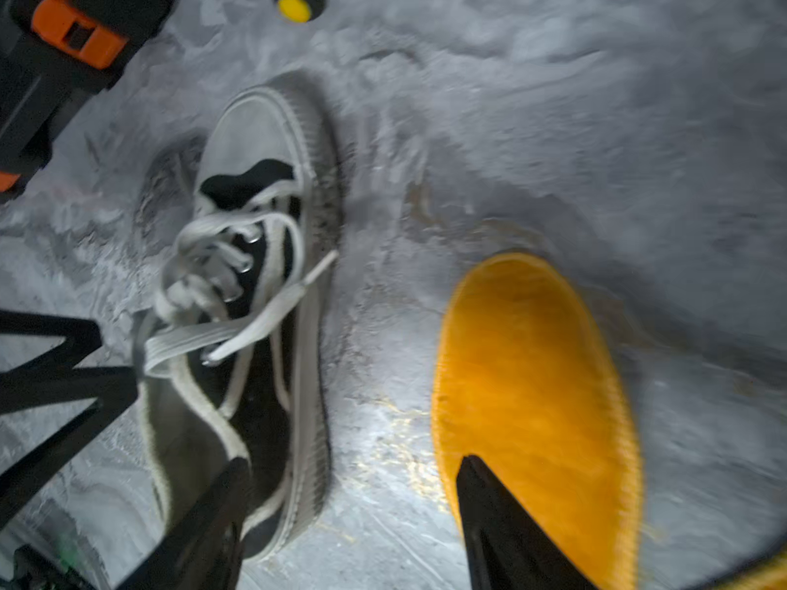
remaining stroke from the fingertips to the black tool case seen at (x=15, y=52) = 0.237 m.
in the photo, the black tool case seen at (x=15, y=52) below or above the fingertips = Above.
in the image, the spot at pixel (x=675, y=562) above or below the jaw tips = Below.
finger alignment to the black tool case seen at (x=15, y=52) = Left by 0.265 m, up by 0.126 m.
